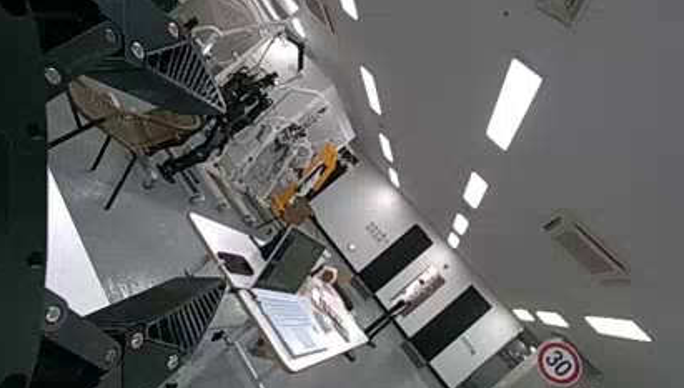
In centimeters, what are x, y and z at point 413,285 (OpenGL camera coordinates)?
(166.7, -212.7, -835.2)

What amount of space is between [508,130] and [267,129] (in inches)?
133.94

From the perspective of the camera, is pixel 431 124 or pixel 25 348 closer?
pixel 25 348

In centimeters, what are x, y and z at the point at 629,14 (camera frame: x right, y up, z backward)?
(139.2, 87.0, -169.9)

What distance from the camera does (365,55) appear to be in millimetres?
5026

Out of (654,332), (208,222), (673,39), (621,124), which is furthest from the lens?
(654,332)

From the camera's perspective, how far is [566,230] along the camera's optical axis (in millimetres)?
3679

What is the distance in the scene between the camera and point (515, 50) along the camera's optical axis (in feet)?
8.33

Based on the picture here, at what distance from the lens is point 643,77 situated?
186.9 cm

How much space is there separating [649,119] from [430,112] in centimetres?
271.6

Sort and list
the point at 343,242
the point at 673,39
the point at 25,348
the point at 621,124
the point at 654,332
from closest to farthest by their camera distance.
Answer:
the point at 25,348, the point at 673,39, the point at 621,124, the point at 654,332, the point at 343,242

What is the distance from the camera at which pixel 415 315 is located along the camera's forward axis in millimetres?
8336

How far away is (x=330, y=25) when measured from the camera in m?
5.35

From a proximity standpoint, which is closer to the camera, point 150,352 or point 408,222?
point 150,352

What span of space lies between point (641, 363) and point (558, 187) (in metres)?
3.10

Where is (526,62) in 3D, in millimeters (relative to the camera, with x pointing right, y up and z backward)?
(1297, 923, -2487)

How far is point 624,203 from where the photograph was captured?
269.6 cm

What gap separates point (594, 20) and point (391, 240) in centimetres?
687.2

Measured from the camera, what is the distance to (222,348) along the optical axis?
3.602ft

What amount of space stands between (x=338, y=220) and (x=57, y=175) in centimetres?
665.3

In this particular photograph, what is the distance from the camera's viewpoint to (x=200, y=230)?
1.15m

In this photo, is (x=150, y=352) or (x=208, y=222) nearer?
(x=150, y=352)

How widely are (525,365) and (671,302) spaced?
14.383 ft
